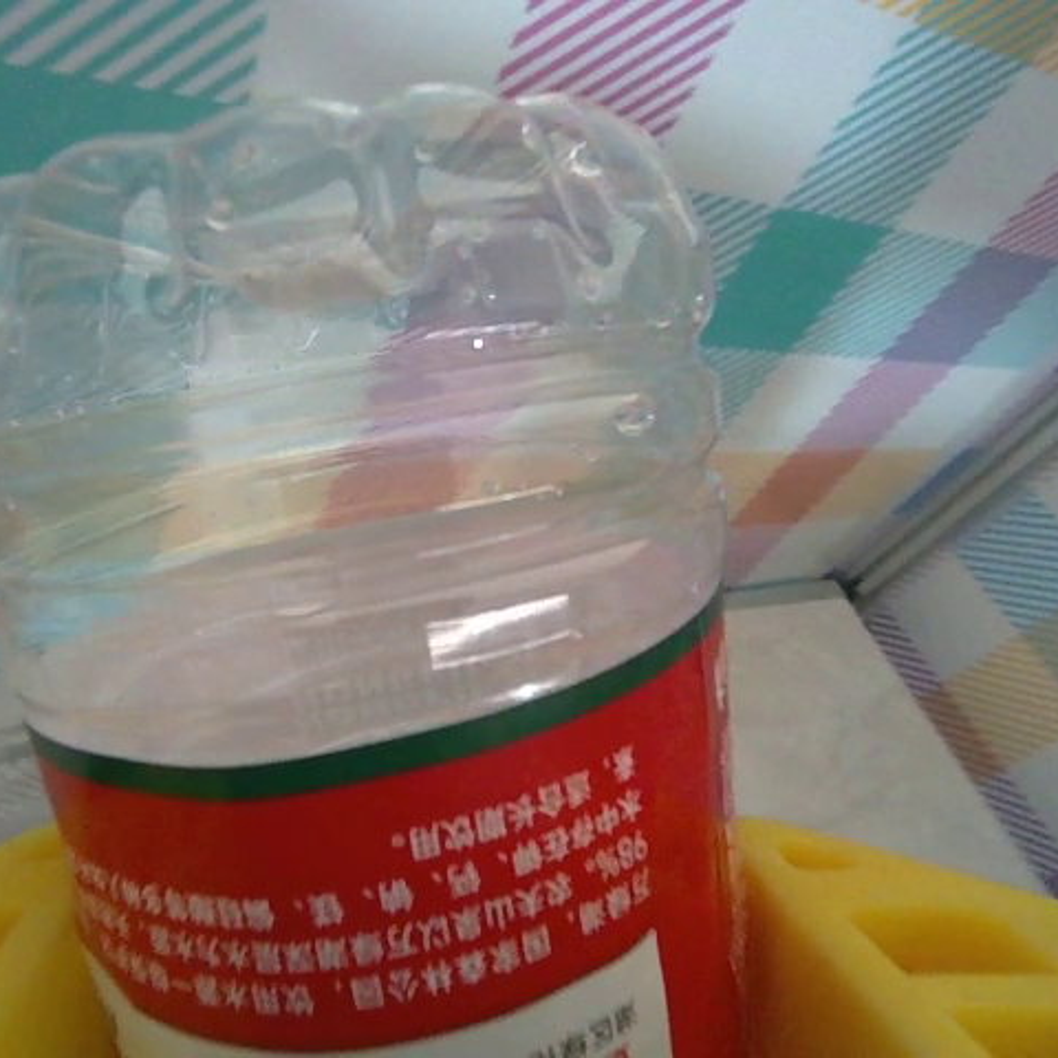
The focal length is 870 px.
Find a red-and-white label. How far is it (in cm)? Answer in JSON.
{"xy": [408, 898], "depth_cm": 5.3}
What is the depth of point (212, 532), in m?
0.068
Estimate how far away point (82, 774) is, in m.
0.061
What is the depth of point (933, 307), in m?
0.535
